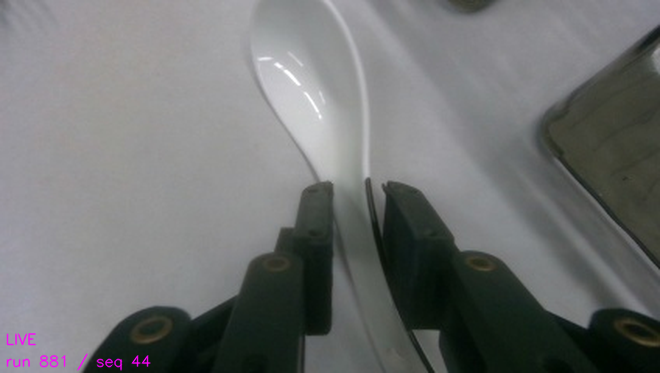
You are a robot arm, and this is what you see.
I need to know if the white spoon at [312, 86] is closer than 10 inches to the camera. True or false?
True.
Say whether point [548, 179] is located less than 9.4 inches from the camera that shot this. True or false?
True.
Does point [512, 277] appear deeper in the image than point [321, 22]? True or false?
False.
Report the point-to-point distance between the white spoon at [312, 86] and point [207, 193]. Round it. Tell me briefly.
Straight-line distance, the white spoon at [312, 86] to point [207, 193]: 2 inches.
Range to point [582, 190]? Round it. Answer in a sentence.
The estimated depth of point [582, 190] from the camera is 4 inches.
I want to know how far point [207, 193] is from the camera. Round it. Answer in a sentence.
Point [207, 193] has a depth from the camera of 5 inches.
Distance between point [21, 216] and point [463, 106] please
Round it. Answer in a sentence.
Measured in 3D, the distance from point [21, 216] to point [463, 106] is 7 inches.
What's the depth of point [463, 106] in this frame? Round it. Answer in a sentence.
From the look of it, point [463, 106] is 5 inches from the camera.
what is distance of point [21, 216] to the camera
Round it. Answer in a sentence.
The estimated depth of point [21, 216] from the camera is 5 inches.
